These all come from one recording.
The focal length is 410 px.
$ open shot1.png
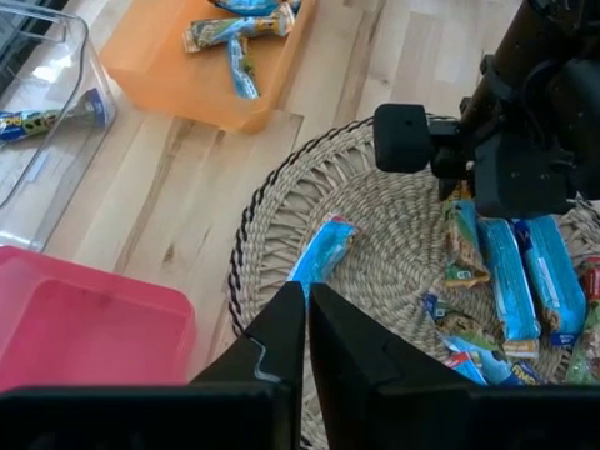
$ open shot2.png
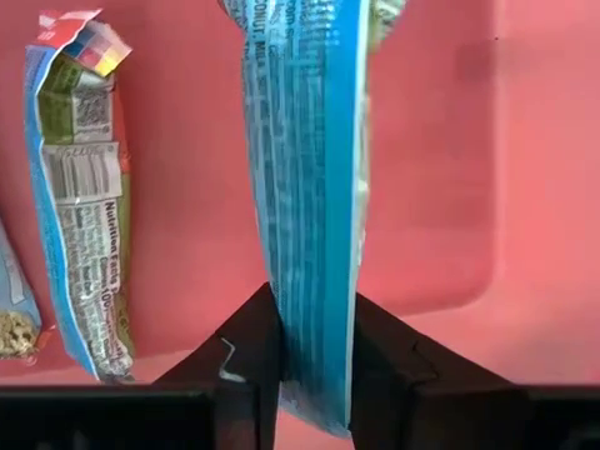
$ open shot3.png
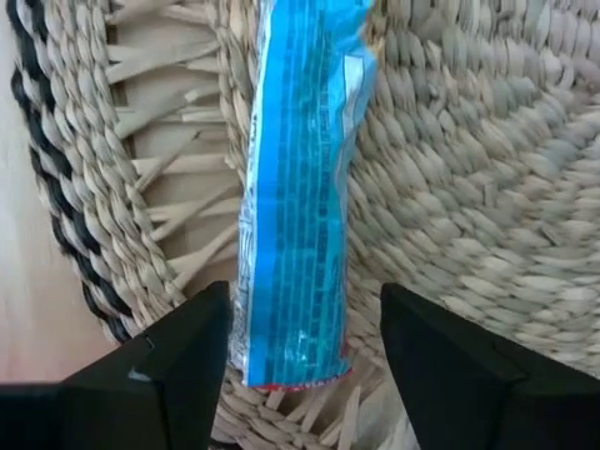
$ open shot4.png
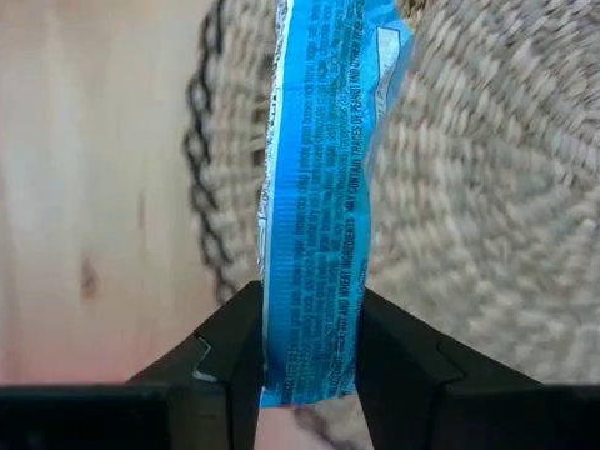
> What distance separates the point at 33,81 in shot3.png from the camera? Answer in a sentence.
The point at 33,81 in shot3.png sits 119 mm from the camera.
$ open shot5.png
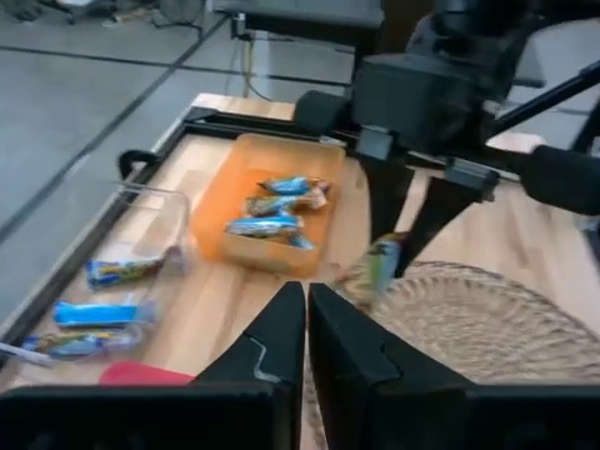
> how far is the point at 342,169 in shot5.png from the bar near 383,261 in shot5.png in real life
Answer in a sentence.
Between the bar near 383,261 in shot5.png and the point at 342,169 in shot5.png, the distance is 531 mm.
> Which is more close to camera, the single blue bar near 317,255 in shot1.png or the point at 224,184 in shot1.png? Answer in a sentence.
Of the single blue bar near 317,255 in shot1.png and the point at 224,184 in shot1.png, the camera is closer to the single blue bar near 317,255 in shot1.png.
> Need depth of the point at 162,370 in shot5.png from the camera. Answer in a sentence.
The z-distance from the camera to the point at 162,370 in shot5.png is 450 mm.
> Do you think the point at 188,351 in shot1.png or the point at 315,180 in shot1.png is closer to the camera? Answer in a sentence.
Depth-wise, of the point at 188,351 in shot1.png and the point at 315,180 in shot1.png, the nearer is the point at 188,351 in shot1.png.
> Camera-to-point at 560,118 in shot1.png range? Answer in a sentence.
The point at 560,118 in shot1.png lies at roughly 236 mm from the camera.
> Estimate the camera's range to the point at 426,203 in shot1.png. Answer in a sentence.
From the lens, the point at 426,203 in shot1.png is about 416 mm away.
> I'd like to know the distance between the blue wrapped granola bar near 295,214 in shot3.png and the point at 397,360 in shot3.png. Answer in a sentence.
distance from the blue wrapped granola bar near 295,214 in shot3.png to the point at 397,360 in shot3.png is roughly 42 mm
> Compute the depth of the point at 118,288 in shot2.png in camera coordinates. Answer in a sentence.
The camera sees the point at 118,288 in shot2.png at a depth of 142 mm.
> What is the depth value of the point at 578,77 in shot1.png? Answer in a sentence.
The point at 578,77 in shot1.png lies at roughly 218 mm from the camera.
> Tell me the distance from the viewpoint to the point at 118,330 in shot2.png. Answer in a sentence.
The point at 118,330 in shot2.png is at a depth of 147 mm.
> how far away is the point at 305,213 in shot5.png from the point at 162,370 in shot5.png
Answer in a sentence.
A straight line from the point at 162,370 in shot5.png to the point at 305,213 in shot5.png would be 324 mm long.
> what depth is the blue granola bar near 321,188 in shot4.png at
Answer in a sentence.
The z-distance from the camera to the blue granola bar near 321,188 in shot4.png is 87 mm.
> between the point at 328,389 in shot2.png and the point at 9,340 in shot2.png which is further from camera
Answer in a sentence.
Comparing how far the point at 328,389 in shot2.png and the point at 9,340 in shot2.png are from the camera, the farther is the point at 9,340 in shot2.png.
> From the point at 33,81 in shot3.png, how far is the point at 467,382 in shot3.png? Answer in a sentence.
The real-world distance between the point at 33,81 in shot3.png and the point at 467,382 in shot3.png is approximately 140 mm.
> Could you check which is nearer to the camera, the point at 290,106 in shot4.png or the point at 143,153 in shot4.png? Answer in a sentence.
Between the point at 290,106 in shot4.png and the point at 143,153 in shot4.png, the one more in the foreground is the point at 290,106 in shot4.png.
